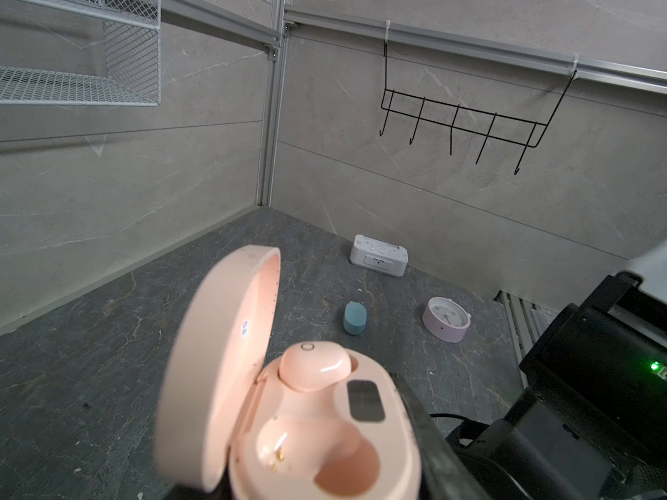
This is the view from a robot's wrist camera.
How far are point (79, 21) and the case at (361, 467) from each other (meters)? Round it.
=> 0.55
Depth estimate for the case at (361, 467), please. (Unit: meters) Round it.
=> 0.06
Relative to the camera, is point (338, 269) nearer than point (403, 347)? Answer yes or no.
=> No.
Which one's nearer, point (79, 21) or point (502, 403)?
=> point (79, 21)
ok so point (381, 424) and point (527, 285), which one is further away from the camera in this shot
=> point (527, 285)
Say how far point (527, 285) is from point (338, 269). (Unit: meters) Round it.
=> 0.49
